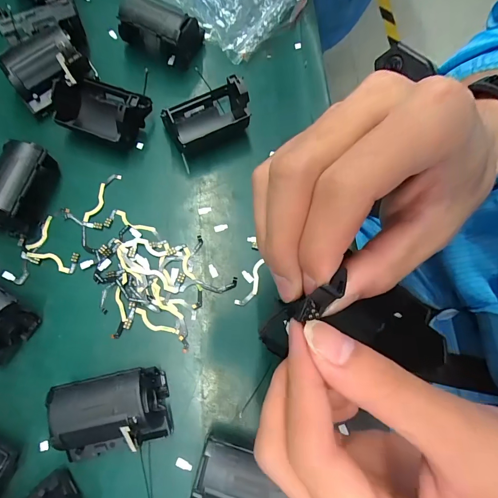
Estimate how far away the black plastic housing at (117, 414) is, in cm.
22.3
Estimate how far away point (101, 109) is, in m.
0.275
